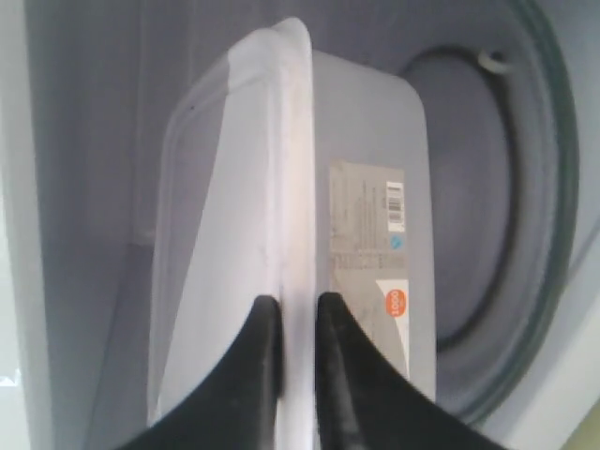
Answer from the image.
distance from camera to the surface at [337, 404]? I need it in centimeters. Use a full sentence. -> From the viewpoint of this photo, the surface at [337, 404] is 8.0 centimeters away.
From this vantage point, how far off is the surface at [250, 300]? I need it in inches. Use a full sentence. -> Along the camera's viewing axis, the surface at [250, 300] is 5.6 inches out.
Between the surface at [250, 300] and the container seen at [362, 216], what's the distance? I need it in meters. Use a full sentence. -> The container seen at [362, 216] lies at a distance from the surface at [250, 300] of about 0.045 meters.
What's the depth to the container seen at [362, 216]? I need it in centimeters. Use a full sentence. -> The distance from the camera to the container seen at [362, 216] is 15.1 centimeters.
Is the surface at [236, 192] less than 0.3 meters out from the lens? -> Yes
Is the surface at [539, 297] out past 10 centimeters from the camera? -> Yes
